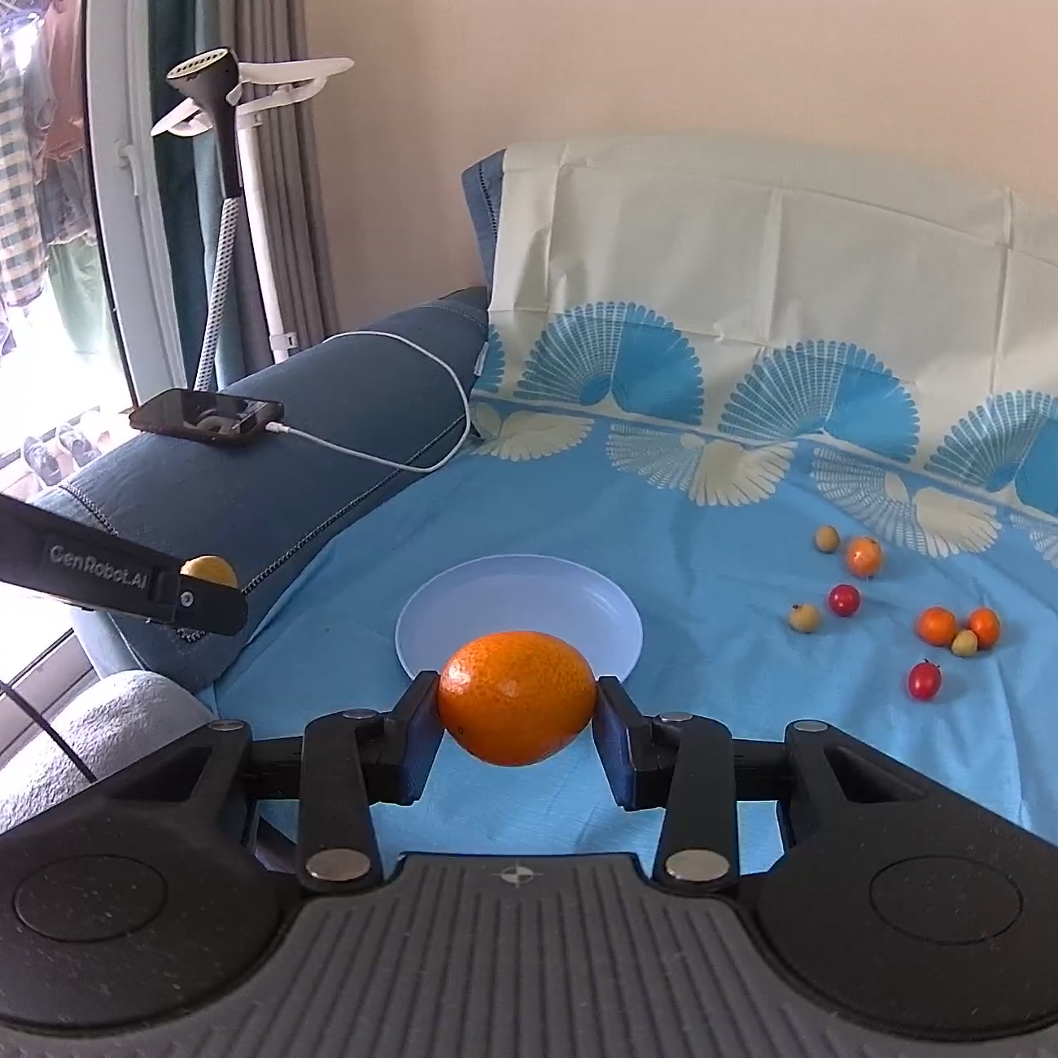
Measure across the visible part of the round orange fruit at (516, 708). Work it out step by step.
True span ≈ 2.9 cm
Opposite edges: (516, 631), (516, 765)
Apparent span = 765 - 631 = 134 px
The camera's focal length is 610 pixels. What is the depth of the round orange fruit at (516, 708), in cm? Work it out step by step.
Depth = focal length * true span / apparent span = 610 * 2.9 / 134 = 13.2 cm
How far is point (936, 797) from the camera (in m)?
0.06
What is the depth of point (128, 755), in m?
0.31
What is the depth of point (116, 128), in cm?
78.2
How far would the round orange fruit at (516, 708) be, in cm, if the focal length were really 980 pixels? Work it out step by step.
Depth = focal length * true span / apparent span = 980 * 2.9 / 134 = 21.2 cm
